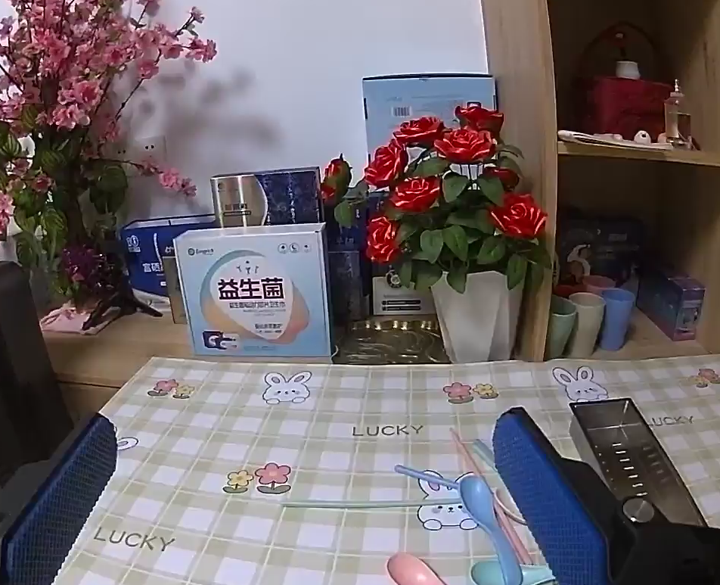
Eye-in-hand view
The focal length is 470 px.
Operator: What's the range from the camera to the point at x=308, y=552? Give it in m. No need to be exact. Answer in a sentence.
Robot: From where the picture was taken, the point at x=308, y=552 is about 0.40 m away.
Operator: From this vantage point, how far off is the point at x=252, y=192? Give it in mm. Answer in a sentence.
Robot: Measured from the camera, the point at x=252, y=192 is 859 mm away.
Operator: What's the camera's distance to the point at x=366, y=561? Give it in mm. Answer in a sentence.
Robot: In this image, the depth of the point at x=366, y=561 is roughly 392 mm.
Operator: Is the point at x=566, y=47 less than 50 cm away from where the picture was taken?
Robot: no
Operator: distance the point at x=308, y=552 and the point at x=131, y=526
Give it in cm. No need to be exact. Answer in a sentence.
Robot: The straight-line distance between the point at x=308, y=552 and the point at x=131, y=526 is 20 cm.
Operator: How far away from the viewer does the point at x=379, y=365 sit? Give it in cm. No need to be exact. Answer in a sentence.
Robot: The distance from the camera to the point at x=379, y=365 is 76 cm.
